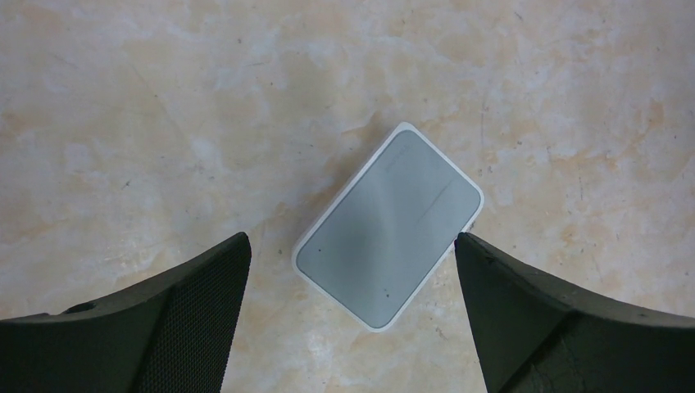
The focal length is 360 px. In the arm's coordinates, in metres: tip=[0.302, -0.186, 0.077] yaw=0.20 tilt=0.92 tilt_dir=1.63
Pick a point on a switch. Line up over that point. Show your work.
Switch: pixel (389, 225)
Where the gripper would land: (338, 235)
Error right in the picture ≈ 0.028 m
Error up in the picture ≈ 0.004 m
Picture right, in the arm's axes = (cos(yaw), sin(yaw)) = (cos(0.20), sin(0.20)) = (0.980, 0.199)
Picture up, in the arm's axes = (-sin(yaw), cos(yaw)) = (-0.199, 0.980)
Move = error right × picture right + error up × picture up = 0.028 × (0.980, 0.199) + 0.004 × (-0.199, 0.980) = (0.027, 0.009) m
Target = tip + move = (0.302, -0.186) + (0.027, 0.009) = (0.329, -0.177) m
Distance to move = √(0.027² + 0.009²) = 0.028 m
Lined up already (within 0.02 m)? 0.028 ≥ 0.02, so no
